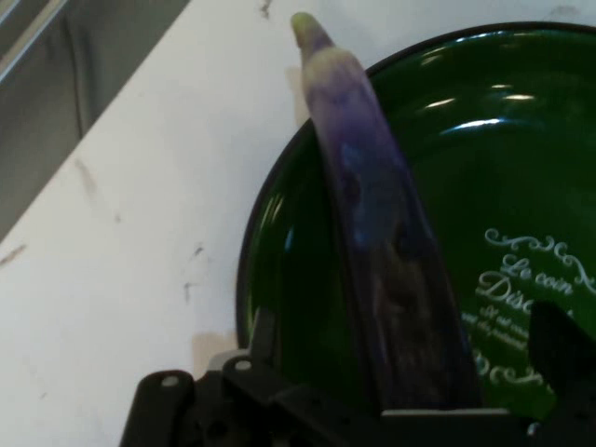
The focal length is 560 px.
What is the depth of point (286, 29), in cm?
29.5
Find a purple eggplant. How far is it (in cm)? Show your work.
Position in the image: (384, 233)
Edges: (337, 225), (420, 200)
Apparent span = sqrt((420 - 337)^2 + (225 - 200)^2) = 87 px
Physical span ≈ 3.2 cm
Distance = focal length * physical span / apparent span = 560 * 3.2 / 87 = 20.6 cm
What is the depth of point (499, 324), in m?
0.24
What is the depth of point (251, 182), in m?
0.28
